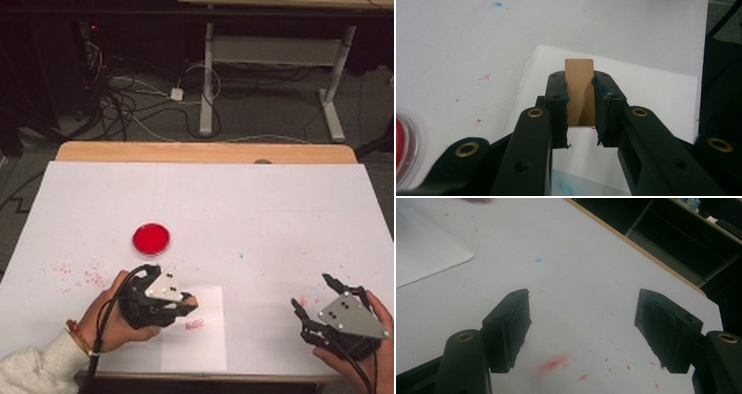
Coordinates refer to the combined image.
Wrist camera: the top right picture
<question>What is the depth value of the wooden stamp block @ [580, 81]? In inches, please.</question>
<answer>approximately 4.1 inches</answer>
<question>i need the depth for point [503, 22]
In inches, please.</question>
<answer>approximately 7.8 inches</answer>
<question>6.1 inches — is point [634, 171] closer than that to the camera? Return a boolean.</question>
<answer>true</answer>
<question>Work out how far point [460, 13] is from the camera's viewpoint. In inches, please.</question>
<answer>approximately 8.1 inches</answer>
<question>What is the distance between the camera and point [504, 57]? In inches, please.</question>
<answer>approximately 7.1 inches</answer>
<question>Looking at this photo, is point [657, 187] or point [526, 22] farther from where the picture was taken?</question>
<answer>point [526, 22]</answer>
<question>Work out how far point [634, 171] is from the wooden stamp block @ [580, 81]. In inches, please.</question>
<answer>approximately 2.2 inches</answer>
<question>Does the gap between the lens and point [483, 100] exceed 4 inches? Return a boolean.</question>
<answer>true</answer>
